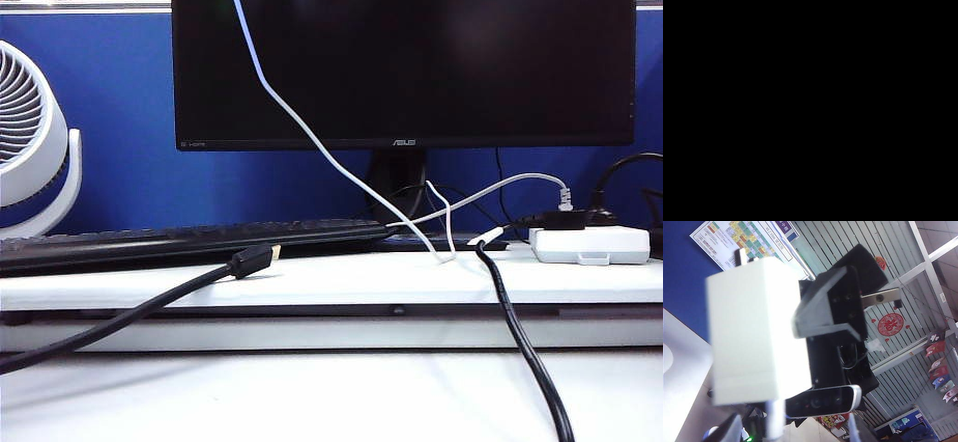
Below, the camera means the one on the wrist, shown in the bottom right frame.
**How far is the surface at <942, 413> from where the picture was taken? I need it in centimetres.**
327.2

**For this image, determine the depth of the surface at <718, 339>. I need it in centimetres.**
10.2

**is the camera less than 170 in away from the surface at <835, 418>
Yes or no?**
yes

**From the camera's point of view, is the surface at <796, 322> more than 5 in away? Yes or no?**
no

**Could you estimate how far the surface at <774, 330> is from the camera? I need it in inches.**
3.7

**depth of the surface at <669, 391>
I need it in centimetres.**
54.4

